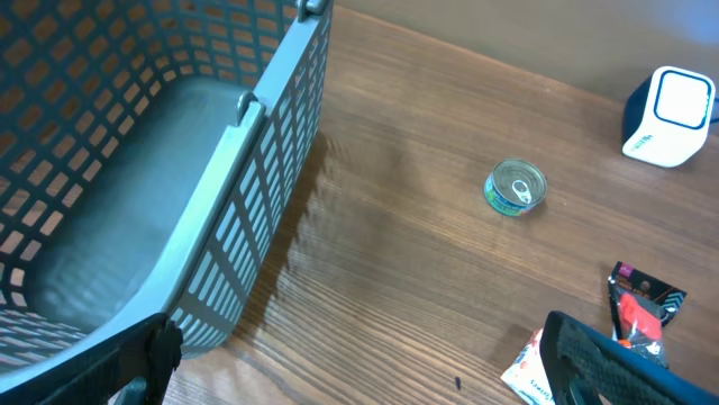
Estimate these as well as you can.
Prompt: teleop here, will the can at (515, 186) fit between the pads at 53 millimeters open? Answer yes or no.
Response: No.

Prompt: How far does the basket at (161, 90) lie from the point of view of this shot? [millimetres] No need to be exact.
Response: 507 millimeters.

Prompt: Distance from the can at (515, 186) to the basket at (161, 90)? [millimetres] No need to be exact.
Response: 505 millimeters.

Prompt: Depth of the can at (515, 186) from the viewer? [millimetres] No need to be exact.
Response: 486 millimeters.

